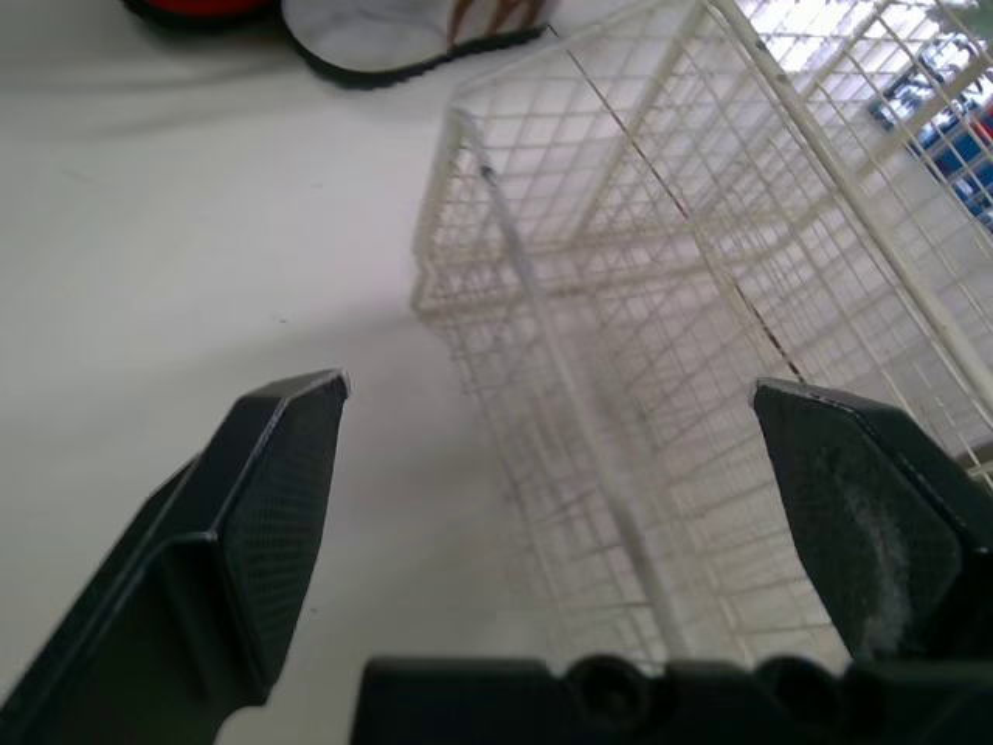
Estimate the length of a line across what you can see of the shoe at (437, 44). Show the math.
Physical size ≈ 11.7 cm
Opposite edges: (295, 44), (518, 44)
Size in pixels = 518 - 295 = 223 px
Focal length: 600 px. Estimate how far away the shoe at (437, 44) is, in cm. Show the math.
Distance = focal length × physical size / size in pixels = 600 × 11.7 / 223 = 31.5 cm
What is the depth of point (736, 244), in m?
0.30
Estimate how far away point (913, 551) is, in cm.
6.3
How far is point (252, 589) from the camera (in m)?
0.06
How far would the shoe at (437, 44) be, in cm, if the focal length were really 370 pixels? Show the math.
Distance = focal length × physical size / size in pixels = 370 × 11.7 / 223 = 19.4 cm
